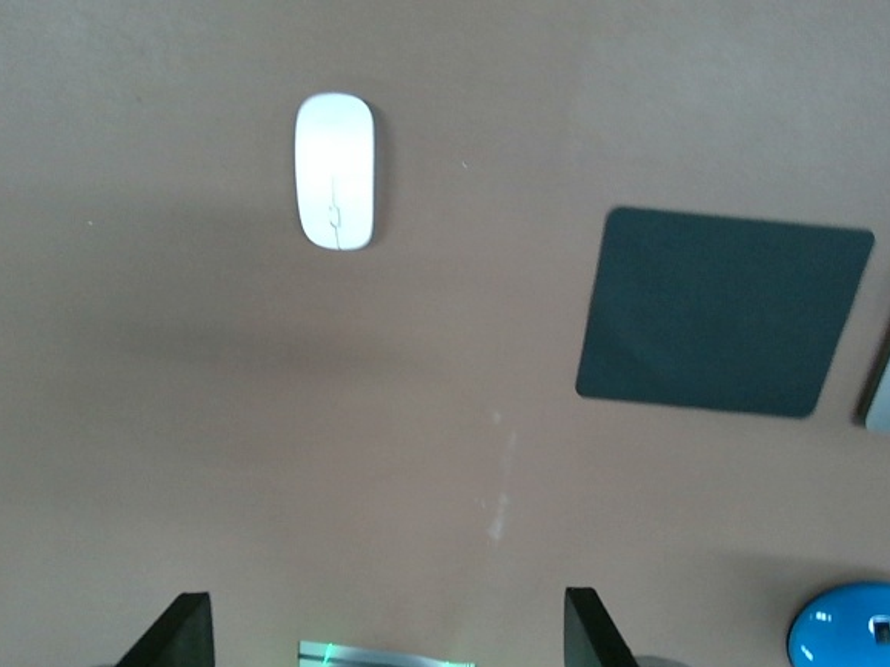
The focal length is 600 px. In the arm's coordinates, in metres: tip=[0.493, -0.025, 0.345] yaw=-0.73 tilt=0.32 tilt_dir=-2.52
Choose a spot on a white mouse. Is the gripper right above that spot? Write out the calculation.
White mouse: pixel (334, 129)
Where the gripper would land: (446, 283)
Offset right in the picture ≈ -0.082 m
Offset up in the picture ≈ 0.119 m
Picture right, in the arm's axes = (cos(yaw), sin(yaw)) = (cos(-0.73), sin(-0.73)) = (0.745, -0.667)
Picture up, in the arm's axes = (-sin(yaw), cos(yaw)) = (0.667, 0.745)
Move = offset right * picture right + offset up * picture up = -0.082 * (0.745, -0.667) + 0.119 * (0.667, 0.745) = (0.018, 0.143) m
New position = tip + move = (0.493, -0.025) + (0.018, 0.143) = (0.511, 0.118) m
Distance to move = sqrt(0.018^2 + 0.143^2) = 0.144 m
Lined up (within 0.02 m)? 0.144 >= 0.02, so no
